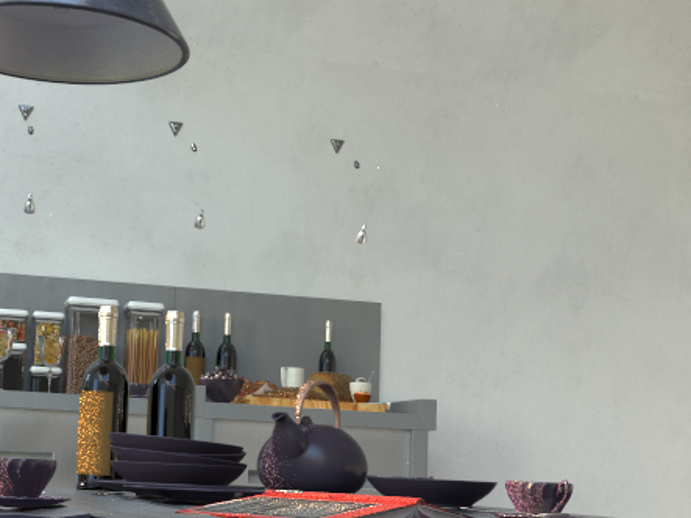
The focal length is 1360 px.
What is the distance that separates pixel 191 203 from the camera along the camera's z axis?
4852mm

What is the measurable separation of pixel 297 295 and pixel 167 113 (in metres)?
0.80

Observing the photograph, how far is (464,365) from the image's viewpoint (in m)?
5.09

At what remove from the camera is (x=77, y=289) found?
4.67m

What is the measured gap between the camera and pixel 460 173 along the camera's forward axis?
5195 millimetres

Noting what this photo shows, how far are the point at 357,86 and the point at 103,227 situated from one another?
110cm

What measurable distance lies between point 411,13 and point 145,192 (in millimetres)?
1176

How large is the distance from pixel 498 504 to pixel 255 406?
1260 millimetres

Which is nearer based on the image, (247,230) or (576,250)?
(247,230)

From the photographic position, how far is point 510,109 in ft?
17.4

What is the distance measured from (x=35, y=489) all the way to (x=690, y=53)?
442 centimetres

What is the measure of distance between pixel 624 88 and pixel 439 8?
87 cm

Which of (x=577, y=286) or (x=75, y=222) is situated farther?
(x=577, y=286)

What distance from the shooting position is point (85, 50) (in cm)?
242

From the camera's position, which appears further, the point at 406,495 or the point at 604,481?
the point at 604,481

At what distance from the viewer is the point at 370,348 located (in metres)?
4.97

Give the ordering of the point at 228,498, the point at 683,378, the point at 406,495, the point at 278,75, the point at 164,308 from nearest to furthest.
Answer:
1. the point at 228,498
2. the point at 406,495
3. the point at 164,308
4. the point at 278,75
5. the point at 683,378

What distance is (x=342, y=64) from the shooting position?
5.11 meters

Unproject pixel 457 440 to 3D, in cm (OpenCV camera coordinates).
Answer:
(40, 67, 504)

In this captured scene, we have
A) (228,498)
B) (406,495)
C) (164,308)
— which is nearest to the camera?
(228,498)

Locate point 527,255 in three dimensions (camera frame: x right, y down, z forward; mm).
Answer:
(688, -12, 5236)

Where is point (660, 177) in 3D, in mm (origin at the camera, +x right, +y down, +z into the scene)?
(1235, -318, 5466)

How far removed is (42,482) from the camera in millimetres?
1430
